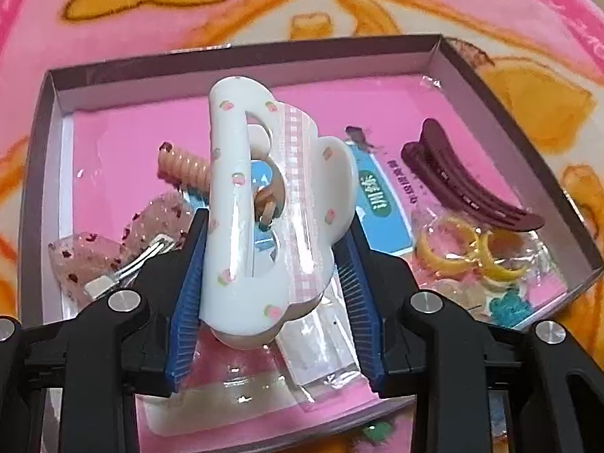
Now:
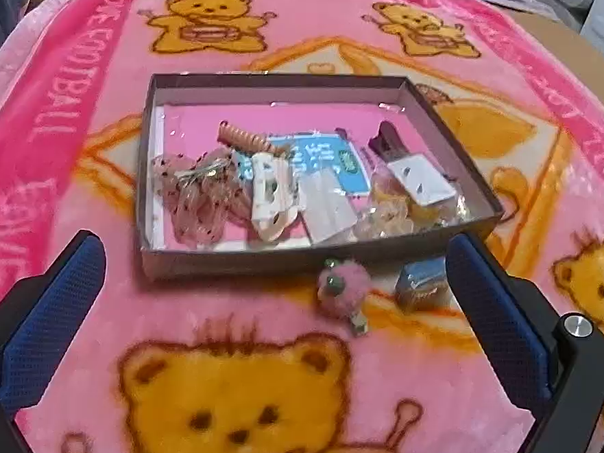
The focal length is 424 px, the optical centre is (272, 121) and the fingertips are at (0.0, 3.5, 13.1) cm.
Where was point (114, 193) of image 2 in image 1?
[5, 293]
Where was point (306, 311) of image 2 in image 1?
out of view
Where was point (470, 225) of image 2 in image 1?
[568, 299]
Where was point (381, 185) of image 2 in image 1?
[430, 233]
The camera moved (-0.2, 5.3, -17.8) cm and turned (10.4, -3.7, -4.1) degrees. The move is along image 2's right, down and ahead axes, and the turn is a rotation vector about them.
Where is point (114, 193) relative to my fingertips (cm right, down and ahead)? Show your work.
Match in image 1: (5, 293)
Lens distortion: too large to triangulate
Estimated depth: about 34.9 cm
Right of the camera: about -13.8 cm
Down from the camera: about 6.3 cm
Offset = (right, down, depth) - fingertips = (-13.8, 6.3, 34.9) - (0.0, 3.5, 13.1) = (-13.8, 2.8, 21.8) cm
If I closed now, would that point be between the fingertips? no
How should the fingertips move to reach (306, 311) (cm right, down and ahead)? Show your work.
Match in image 1: out of view, so can't triangulate
Estimated depth: about 27.9 cm
Right of the camera: about 2.4 cm
Down from the camera: about 13.6 cm
Offset = (right, down, depth) - fingertips = (2.4, 13.6, 27.9) - (0.0, 3.5, 13.1) = (2.4, 10.1, 14.8) cm
If I closed now, would that point be between the fingertips? no
